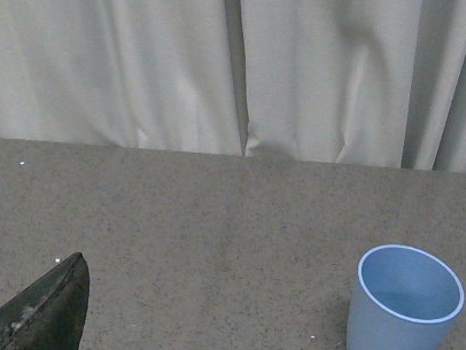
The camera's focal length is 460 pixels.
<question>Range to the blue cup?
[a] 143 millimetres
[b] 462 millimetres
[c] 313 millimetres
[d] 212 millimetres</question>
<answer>[c]</answer>
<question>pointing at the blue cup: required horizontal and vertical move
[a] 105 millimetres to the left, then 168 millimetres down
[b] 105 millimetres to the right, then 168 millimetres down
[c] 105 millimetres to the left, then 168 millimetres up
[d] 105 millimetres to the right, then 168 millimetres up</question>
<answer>[b]</answer>
